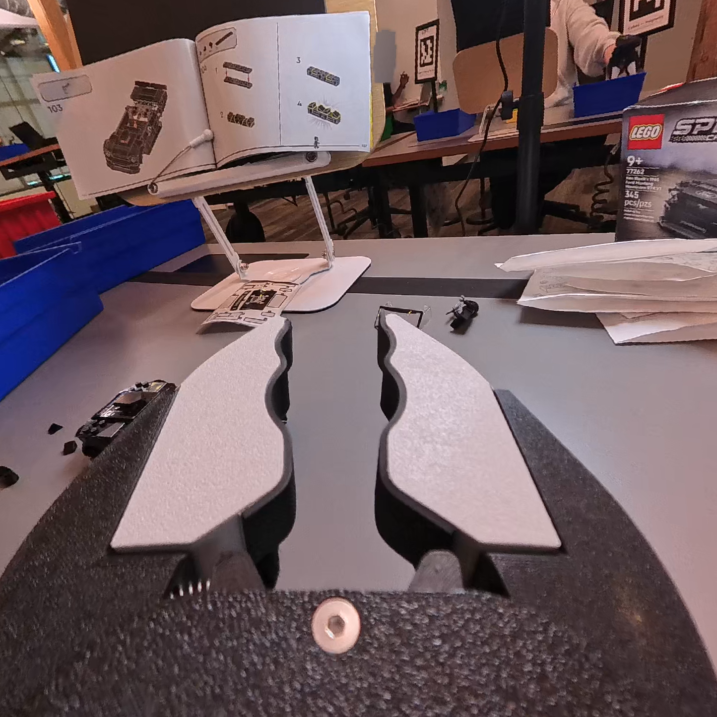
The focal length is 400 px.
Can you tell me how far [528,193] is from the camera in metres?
0.542

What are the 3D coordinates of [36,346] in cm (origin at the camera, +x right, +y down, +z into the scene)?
(-38.9, -1.7, 45.6)

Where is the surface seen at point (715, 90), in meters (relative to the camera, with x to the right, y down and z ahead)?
(0.291, -0.222, 0.339)

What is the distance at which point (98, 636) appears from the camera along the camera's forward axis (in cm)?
5.1

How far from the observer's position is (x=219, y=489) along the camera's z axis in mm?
70

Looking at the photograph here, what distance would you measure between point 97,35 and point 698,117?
23.27 inches

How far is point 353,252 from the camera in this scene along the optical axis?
0.616m

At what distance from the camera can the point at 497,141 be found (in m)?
1.413

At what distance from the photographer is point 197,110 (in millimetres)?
403

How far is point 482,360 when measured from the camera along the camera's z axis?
0.329 meters

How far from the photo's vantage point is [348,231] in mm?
3008

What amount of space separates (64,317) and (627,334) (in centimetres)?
62.9

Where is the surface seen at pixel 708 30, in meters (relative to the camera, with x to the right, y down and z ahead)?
(1.511, -1.440, 1.786)

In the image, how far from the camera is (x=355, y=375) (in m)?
0.340

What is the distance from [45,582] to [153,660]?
0.024 metres

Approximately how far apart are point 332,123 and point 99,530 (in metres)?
0.408

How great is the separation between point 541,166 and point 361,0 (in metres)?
1.363

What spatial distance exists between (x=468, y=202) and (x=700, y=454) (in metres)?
3.487
